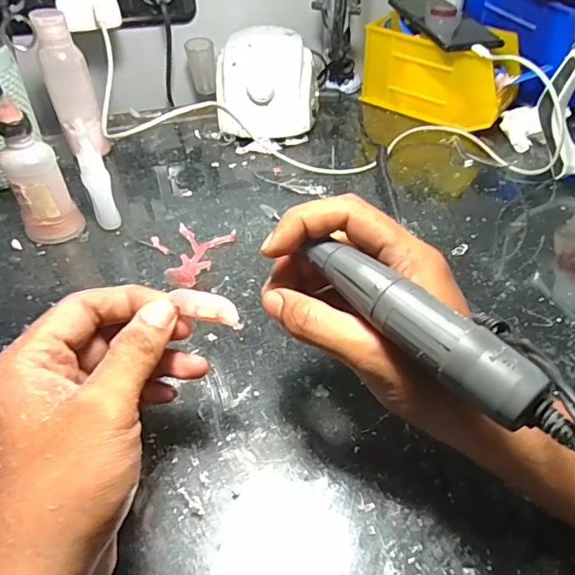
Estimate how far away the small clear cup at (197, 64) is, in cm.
55.8
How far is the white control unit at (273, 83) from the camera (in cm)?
54.6
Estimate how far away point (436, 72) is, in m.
0.547
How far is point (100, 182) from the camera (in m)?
0.381
